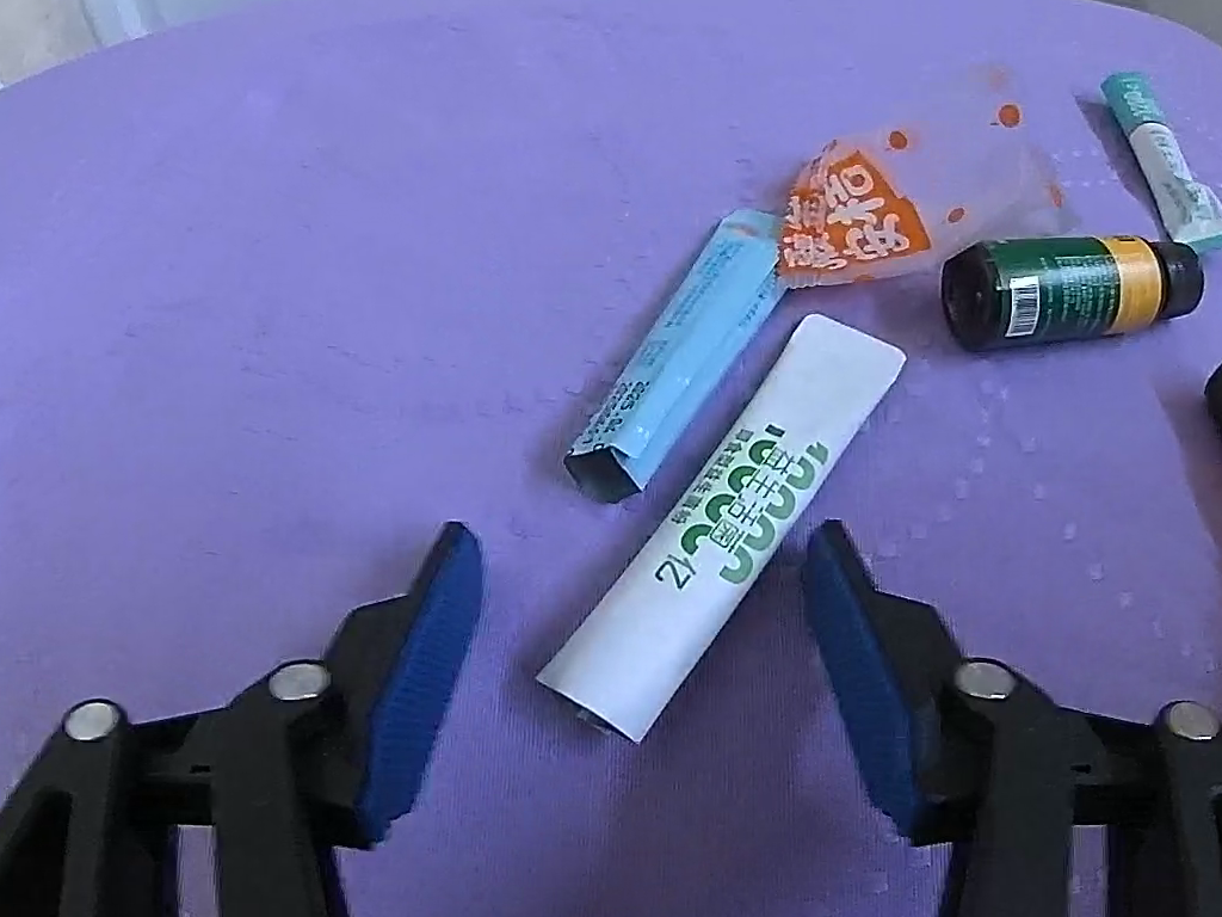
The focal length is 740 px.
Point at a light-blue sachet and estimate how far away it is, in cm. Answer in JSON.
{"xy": [678, 356], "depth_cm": 13.7}
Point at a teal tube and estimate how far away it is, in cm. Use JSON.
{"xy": [1170, 166], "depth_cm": 17.8}
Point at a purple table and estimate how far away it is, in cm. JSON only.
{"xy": [165, 301], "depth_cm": 17.0}
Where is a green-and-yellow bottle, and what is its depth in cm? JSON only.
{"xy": [1060, 291], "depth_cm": 13.6}
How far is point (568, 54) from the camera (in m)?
0.235
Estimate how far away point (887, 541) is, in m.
0.126
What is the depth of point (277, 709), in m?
0.068
